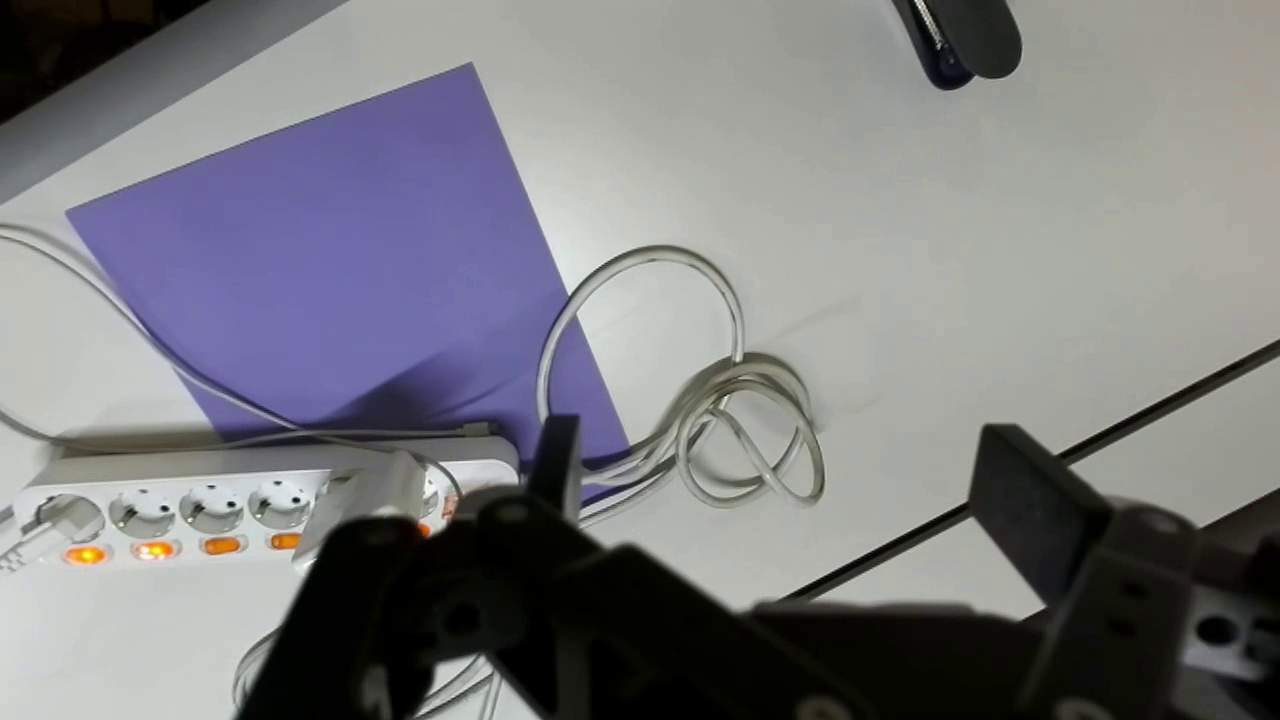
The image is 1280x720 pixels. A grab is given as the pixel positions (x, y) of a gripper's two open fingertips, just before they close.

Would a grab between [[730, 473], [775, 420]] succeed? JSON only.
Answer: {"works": true}

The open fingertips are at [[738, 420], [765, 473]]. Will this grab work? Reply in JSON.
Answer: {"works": false, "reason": "finger_hits_object"}

